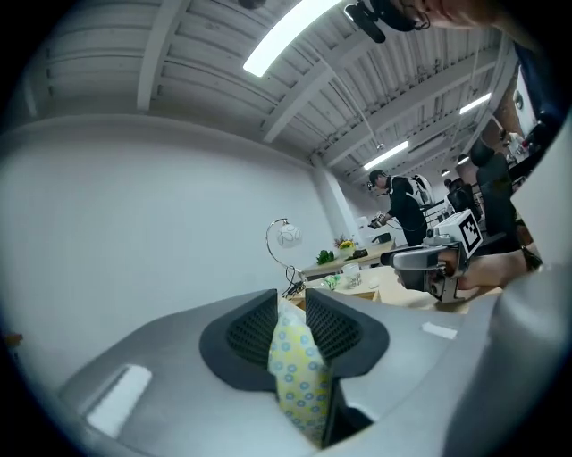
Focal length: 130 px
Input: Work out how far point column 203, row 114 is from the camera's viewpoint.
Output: 1.25 m from the camera.
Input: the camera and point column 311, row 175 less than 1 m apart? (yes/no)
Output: No
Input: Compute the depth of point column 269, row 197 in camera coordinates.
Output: Approximately 1.65 m.
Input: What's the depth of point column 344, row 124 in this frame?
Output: Depth: 2.14 m.
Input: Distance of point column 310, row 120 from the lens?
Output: It's about 1.95 m away.
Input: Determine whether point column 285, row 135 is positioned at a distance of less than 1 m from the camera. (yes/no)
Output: No
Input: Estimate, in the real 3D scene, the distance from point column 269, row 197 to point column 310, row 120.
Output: Somewhere around 1.64 m.
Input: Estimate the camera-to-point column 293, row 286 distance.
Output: Roughly 0.60 m from the viewpoint.
